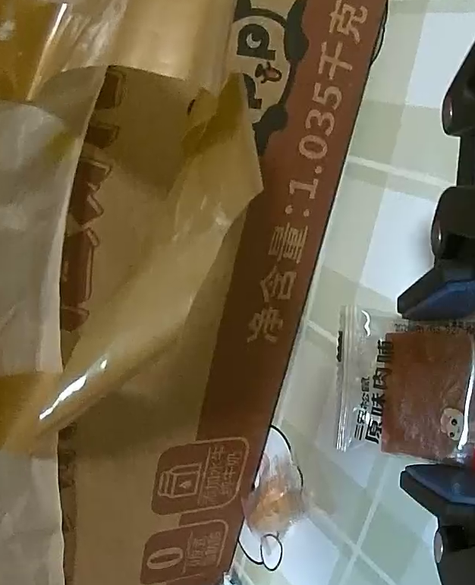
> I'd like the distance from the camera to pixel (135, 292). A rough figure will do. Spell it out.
thirteen centimetres
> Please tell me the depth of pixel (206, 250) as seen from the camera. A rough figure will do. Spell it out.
twelve centimetres
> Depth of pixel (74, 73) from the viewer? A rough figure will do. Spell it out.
fourteen centimetres
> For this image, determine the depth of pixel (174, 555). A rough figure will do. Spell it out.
twenty-three centimetres
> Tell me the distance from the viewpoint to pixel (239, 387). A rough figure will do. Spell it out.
twenty-one centimetres
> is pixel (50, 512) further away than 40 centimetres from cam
no
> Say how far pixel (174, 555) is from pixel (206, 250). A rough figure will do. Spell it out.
seventeen centimetres
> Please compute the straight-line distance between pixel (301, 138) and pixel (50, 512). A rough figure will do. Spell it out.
sixteen centimetres
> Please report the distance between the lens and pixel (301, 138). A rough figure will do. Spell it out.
nineteen centimetres
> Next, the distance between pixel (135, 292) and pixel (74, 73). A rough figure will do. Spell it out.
six centimetres
